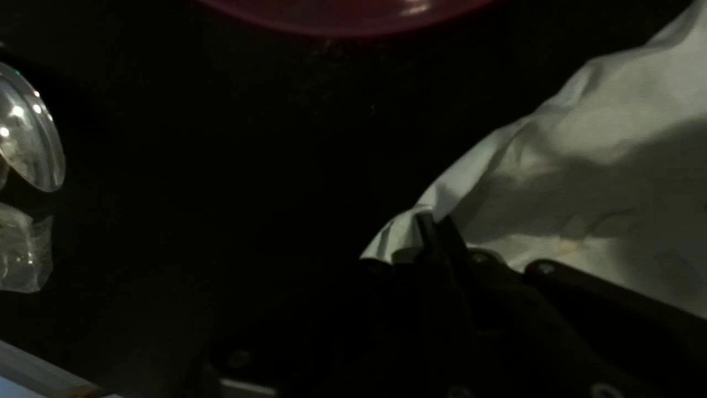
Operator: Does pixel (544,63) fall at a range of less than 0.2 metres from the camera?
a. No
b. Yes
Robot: b
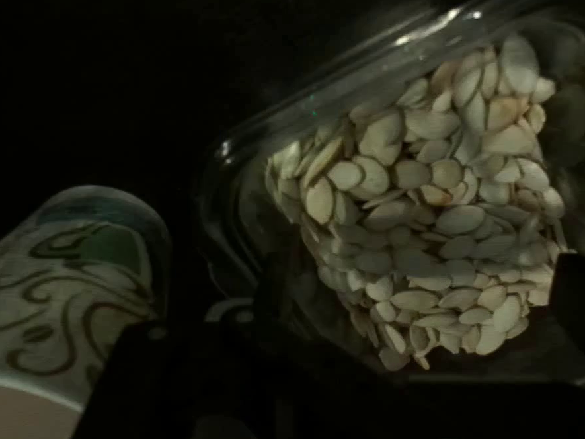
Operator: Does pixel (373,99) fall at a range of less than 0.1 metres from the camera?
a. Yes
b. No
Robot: b
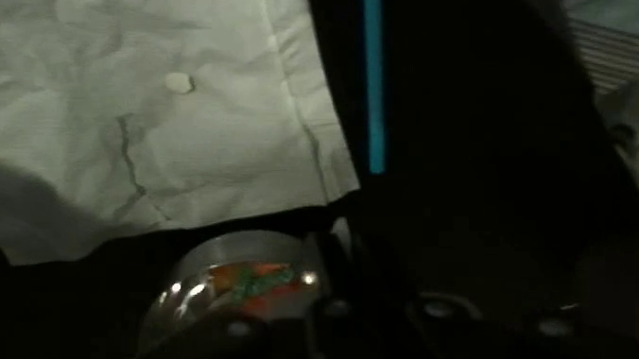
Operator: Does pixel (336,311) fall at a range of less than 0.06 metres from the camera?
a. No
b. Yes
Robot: a
